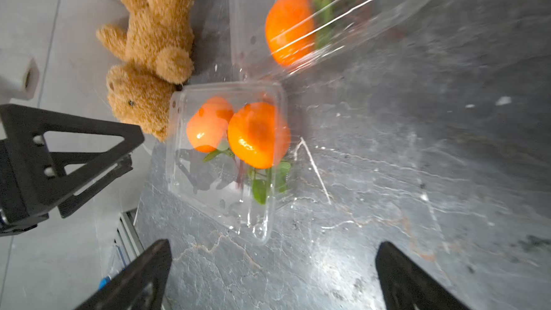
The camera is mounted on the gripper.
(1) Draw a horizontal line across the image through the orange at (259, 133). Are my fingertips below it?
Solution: Yes.
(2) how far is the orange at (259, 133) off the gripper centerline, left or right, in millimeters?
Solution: Just about 17 mm to the left.
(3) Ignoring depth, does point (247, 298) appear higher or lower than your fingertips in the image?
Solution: Point (247, 298) is lower in the image.
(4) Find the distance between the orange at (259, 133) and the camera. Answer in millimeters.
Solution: Approximately 189 mm.
